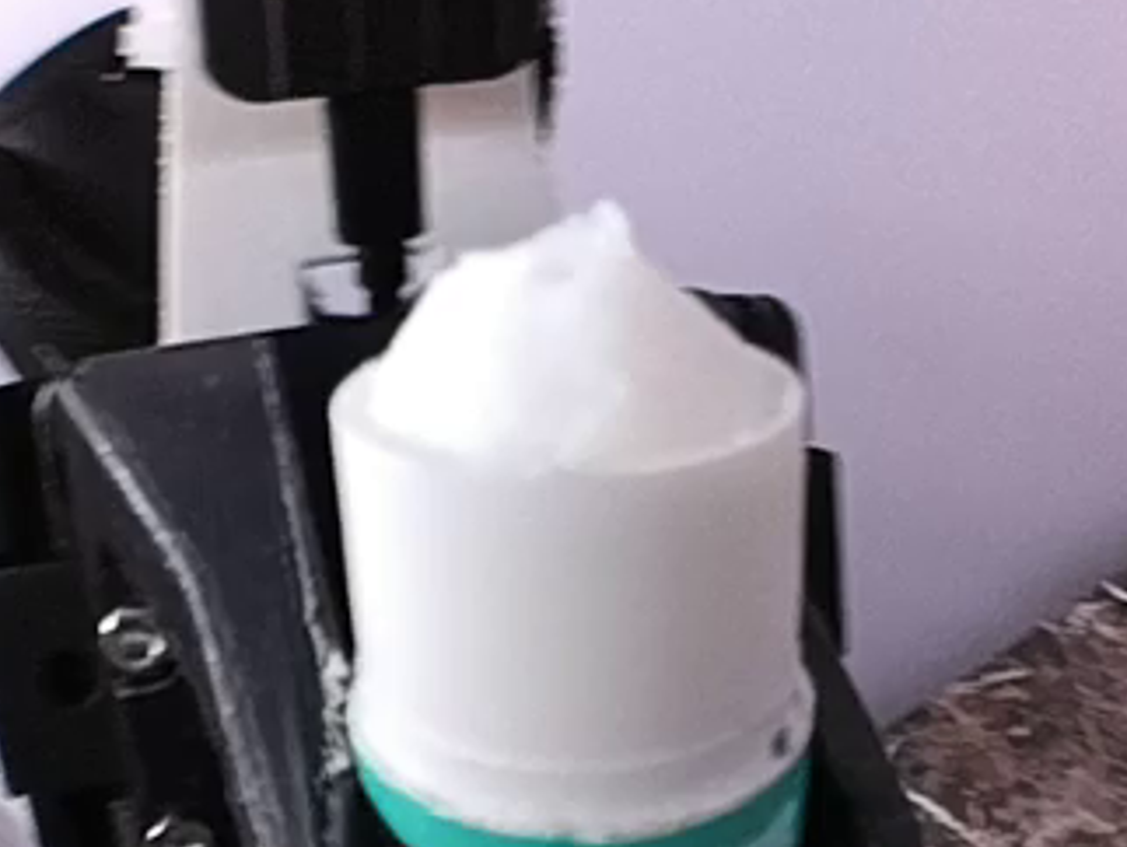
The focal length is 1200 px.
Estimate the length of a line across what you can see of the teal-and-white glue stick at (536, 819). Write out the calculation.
Physical span ≈ 1.9 cm
Opposite edges: (387, 821), (800, 816)
Span in the image = √((800 − 387)² + (821 − 816)²) = 413 px
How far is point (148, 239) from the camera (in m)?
0.175
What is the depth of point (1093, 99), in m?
0.566
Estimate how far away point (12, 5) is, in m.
0.474
